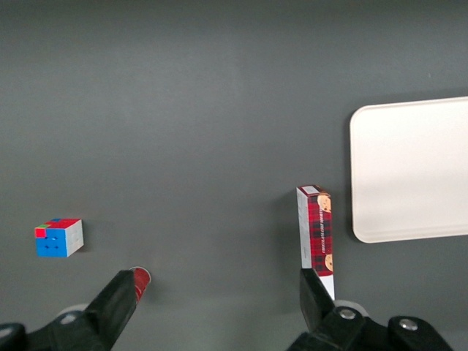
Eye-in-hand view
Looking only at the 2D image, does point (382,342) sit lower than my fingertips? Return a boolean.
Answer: True.
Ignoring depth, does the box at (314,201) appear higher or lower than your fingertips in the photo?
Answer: Higher.
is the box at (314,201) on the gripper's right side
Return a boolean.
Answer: True
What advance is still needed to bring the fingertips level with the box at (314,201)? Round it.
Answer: 30 cm.
